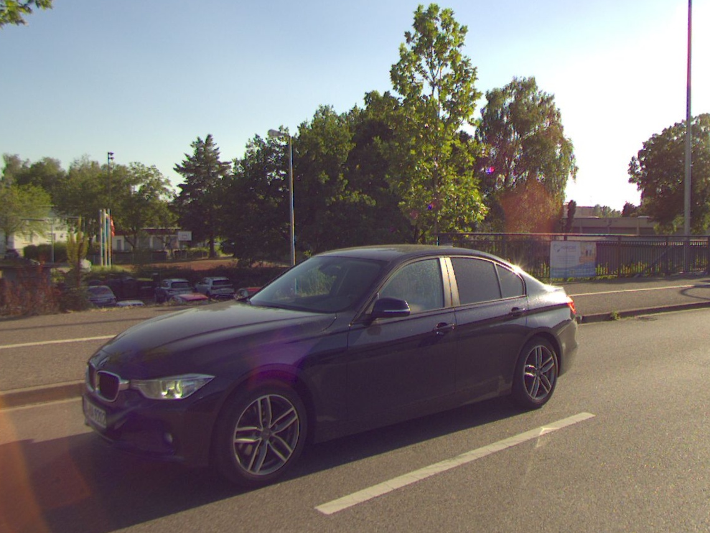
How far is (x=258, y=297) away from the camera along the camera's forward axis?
525 cm

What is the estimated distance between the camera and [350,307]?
175 inches

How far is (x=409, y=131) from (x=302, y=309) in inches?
436

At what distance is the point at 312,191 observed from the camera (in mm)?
43815

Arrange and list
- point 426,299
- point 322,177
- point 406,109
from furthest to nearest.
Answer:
point 322,177 > point 406,109 > point 426,299

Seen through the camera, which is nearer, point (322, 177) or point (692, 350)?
point (692, 350)

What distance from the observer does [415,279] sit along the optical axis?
527 centimetres

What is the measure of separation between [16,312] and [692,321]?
11227 millimetres

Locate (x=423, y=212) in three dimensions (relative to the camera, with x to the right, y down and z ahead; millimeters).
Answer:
(1822, -1395, 16354)

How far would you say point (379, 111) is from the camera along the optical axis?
15.4 metres

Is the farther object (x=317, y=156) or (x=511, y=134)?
(x=511, y=134)

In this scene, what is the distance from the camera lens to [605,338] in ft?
29.8

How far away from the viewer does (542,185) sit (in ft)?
168

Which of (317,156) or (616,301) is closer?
(616,301)

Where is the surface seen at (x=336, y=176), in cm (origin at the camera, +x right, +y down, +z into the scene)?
(-126, -588, 4168)

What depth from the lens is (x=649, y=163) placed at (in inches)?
2639

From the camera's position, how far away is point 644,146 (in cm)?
6535

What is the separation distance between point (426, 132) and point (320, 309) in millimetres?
11387

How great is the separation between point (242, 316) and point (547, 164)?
50.7 metres

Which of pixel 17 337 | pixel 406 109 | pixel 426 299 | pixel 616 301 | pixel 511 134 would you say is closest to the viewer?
pixel 426 299

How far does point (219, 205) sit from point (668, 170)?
46.1 meters

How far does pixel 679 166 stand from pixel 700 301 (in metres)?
55.2

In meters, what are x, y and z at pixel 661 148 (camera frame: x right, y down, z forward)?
(32.23, -11.94, 64.02)
